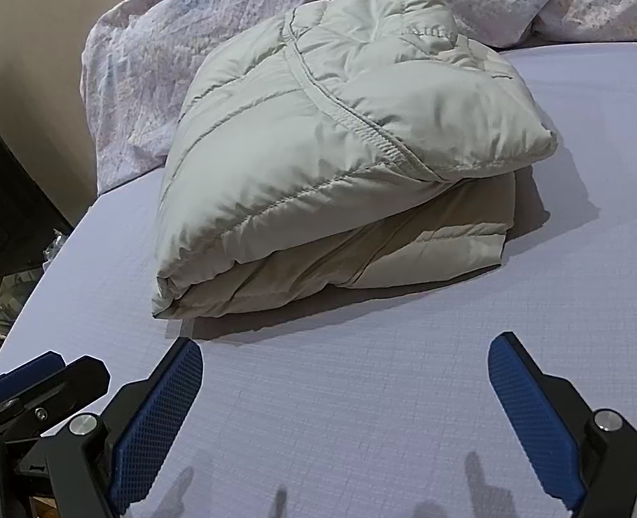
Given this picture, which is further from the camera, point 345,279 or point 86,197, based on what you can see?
point 86,197

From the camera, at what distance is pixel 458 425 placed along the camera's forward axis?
0.178 metres

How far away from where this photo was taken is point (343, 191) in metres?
0.210

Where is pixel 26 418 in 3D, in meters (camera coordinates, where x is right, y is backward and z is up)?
(-0.111, -0.113, -0.062)

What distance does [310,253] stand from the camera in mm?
249

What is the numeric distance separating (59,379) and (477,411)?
191 millimetres

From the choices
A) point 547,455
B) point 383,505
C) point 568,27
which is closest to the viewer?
point 547,455

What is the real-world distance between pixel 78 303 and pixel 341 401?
387 millimetres

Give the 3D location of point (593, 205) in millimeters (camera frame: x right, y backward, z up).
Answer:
(183, -220, 33)

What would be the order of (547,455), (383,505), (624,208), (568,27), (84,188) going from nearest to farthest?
(547,455) → (383,505) → (624,208) → (568,27) → (84,188)

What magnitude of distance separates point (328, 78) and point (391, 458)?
23.7cm

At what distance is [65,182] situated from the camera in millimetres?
1130

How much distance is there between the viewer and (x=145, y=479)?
0.077 m

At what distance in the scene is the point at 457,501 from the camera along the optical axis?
0.500 ft

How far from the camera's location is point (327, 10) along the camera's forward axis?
32.1 cm

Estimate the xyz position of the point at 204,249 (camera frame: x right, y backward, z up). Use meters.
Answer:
(-0.070, -0.238, 0.005)

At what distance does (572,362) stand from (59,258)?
712 millimetres

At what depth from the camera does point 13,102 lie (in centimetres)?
91.3

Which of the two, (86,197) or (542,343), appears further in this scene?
(86,197)

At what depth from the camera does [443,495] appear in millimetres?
157

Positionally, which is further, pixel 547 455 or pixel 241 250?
pixel 241 250

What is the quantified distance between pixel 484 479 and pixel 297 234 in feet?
0.537

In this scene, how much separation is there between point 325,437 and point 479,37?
44.9 centimetres
